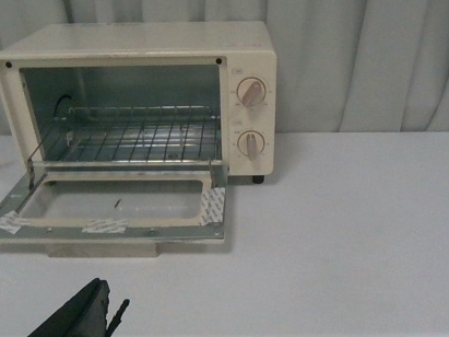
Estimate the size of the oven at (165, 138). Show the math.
True span ~ 35.0 cm
Edges: (14, 138), (273, 138)
Apparent span = 273 - 14 = 259 px
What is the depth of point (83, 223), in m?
0.50
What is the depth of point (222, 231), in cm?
48.5
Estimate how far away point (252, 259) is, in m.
0.50
